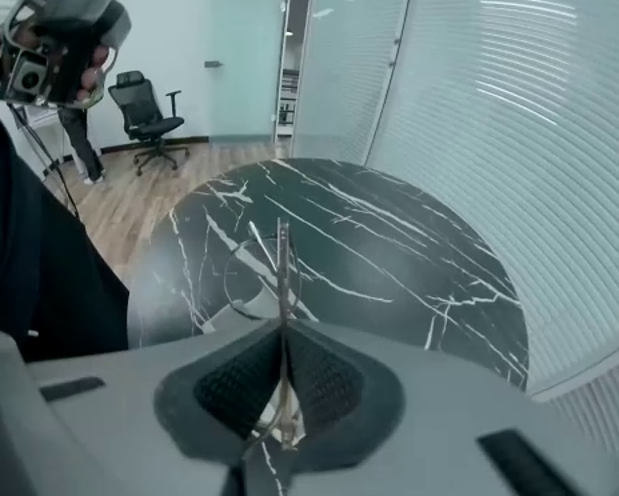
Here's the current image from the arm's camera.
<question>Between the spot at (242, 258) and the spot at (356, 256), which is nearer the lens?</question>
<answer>the spot at (242, 258)</answer>
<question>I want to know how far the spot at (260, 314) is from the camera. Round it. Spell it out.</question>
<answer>twenty-six centimetres</answer>
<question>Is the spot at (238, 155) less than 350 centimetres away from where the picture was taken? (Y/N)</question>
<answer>Y</answer>
